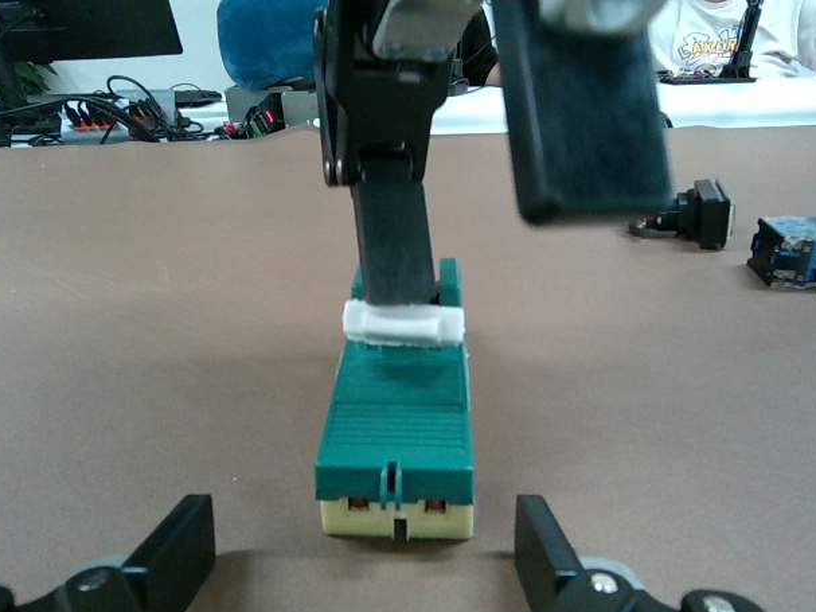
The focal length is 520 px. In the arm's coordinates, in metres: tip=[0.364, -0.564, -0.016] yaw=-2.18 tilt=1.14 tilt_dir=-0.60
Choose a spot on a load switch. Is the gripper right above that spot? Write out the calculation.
Load switch: at (398, 436)
Spot straight below the gripper: (364, 525)
Offset right in the image ≈ 0.012 m
Offset up in the image ≈ 0.002 m
Image right, in the arm's axes = (cos(yaw), sin(yaw)) = (cos(-2.18), sin(-2.18)) = (-0.572, -0.820)
Image up, in the arm's axes = (-sin(yaw), cos(yaw)) = (0.820, -0.572)
Move = offset right × image right + offset up × image up = 0.012 × (-0.572, -0.820) + 0.002 × (0.820, -0.572) = (-0.005, -0.011) m
New position = tip + move = (0.364, -0.564) + (-0.005, -0.011) = (0.359, -0.575) m
Length of the move = √((-0.005)² + (-0.011)²) = 0.012 m
Lined up (within 0.02 m)? 0.012 < 0.02, so yes
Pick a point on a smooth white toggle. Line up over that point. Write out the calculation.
Smooth white toggle: at (403, 323)
Spot straight below the gripper: (364, 525)
Offset right in the image ≈ 0.014 m
Offset up in the image ≈ 0.039 m
Image right, in the arm's axes = (cos(yaw), sin(yaw)) = (cos(-2.18), sin(-2.18)) = (-0.572, -0.820)
Image up, in the arm's axes = (-sin(yaw), cos(yaw)) = (0.820, -0.572)
Move = offset right × image right + offset up × image up = 0.014 × (-0.572, -0.820) + 0.039 × (0.820, -0.572) = (0.024, -0.034) m
New position = tip + move = (0.364, -0.564) + (0.024, -0.034) = (0.388, -0.598) m
Length of the move = √(0.024² + (-0.034)²) = 0.042 m
Lined up already (within 0.02 m)? 0.042 ≥ 0.02, so no
